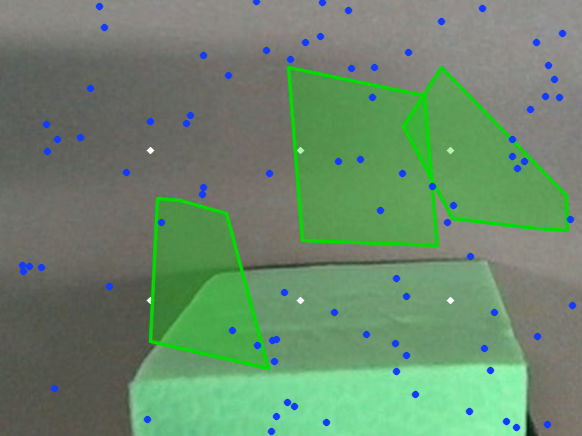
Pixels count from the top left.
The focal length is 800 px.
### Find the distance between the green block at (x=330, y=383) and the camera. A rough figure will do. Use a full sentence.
The camera sees the green block at (x=330, y=383) at a depth of 0.12 m.

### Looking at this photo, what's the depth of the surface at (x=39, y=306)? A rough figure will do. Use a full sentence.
The estimated depth of the surface at (x=39, y=306) from the camera is 0.20 m.

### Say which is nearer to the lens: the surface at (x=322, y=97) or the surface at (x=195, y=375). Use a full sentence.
Of the surface at (x=322, y=97) and the surface at (x=195, y=375), the camera is closer to the surface at (x=195, y=375).

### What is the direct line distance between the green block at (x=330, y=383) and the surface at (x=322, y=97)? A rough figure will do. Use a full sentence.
Between the green block at (x=330, y=383) and the surface at (x=322, y=97), the distance is 0.07 m.

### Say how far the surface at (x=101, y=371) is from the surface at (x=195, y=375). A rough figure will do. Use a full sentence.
The surface at (x=101, y=371) and the surface at (x=195, y=375) are 0.08 m apart.

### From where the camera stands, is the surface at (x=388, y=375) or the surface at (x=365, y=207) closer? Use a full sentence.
Weighing the surface at (x=388, y=375) against the surface at (x=365, y=207) for camera distance, the nearer is the surface at (x=388, y=375).

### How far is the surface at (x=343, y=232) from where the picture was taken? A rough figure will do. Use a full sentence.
The camera sees the surface at (x=343, y=232) at a depth of 0.18 m.

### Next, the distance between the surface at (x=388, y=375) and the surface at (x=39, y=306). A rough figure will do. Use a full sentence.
From the surface at (x=388, y=375) to the surface at (x=39, y=306) it is 0.11 m.

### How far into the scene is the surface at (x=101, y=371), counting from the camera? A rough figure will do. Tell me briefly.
The depth of the surface at (x=101, y=371) is 0.20 m.

